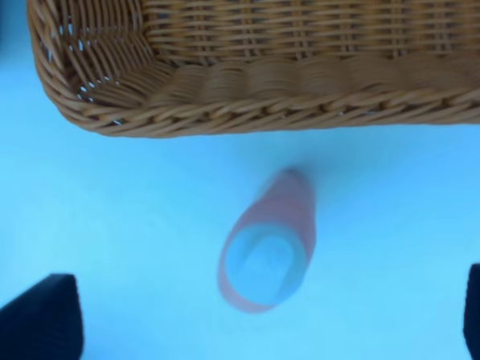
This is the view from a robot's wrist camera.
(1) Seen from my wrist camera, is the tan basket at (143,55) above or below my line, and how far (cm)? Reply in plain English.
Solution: I'd say 3.1 cm up.
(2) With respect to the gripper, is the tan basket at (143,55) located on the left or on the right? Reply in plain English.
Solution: Left.
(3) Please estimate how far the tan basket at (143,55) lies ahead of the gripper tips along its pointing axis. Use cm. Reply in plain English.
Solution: 17.1 cm.
